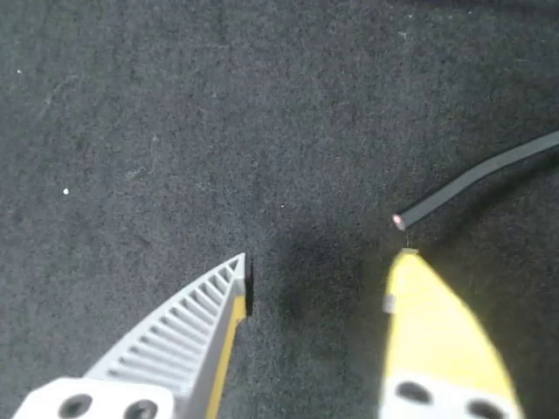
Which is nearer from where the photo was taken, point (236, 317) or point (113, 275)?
point (236, 317)

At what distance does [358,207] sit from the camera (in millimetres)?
142

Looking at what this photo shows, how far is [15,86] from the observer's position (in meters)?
0.152

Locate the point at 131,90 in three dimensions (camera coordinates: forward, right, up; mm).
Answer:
(149, -52, 43)

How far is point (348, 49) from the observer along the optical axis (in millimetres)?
144

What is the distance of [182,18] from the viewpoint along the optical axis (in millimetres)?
148

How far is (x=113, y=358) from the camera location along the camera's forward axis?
0.085 metres

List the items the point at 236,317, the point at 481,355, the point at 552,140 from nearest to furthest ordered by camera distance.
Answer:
the point at 481,355 → the point at 236,317 → the point at 552,140

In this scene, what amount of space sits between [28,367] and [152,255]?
0.209 feet

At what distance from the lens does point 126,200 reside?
0.487 ft

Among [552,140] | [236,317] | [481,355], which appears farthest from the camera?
[552,140]

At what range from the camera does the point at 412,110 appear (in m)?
0.142

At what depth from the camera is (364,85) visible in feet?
0.469

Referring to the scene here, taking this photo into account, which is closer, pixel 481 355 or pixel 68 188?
pixel 481 355

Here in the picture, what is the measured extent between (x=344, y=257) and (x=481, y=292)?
0.049m

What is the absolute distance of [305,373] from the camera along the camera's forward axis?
0.467ft

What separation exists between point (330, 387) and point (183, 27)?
14.1 cm

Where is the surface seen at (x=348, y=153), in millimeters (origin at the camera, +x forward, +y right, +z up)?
(143, 28, 18)

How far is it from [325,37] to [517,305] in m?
0.116

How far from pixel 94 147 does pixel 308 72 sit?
0.277ft

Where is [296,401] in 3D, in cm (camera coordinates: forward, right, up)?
(14.3, 0.9, -7.1)

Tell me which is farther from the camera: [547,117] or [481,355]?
[547,117]
